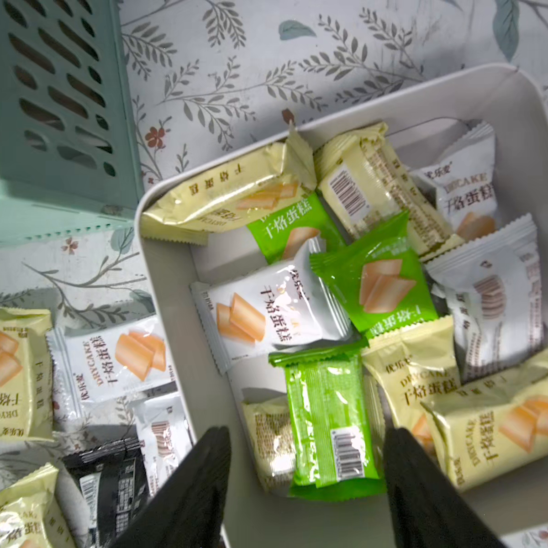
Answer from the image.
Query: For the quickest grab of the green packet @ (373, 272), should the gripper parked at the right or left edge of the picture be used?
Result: right
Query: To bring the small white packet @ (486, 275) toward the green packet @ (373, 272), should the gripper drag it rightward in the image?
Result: no
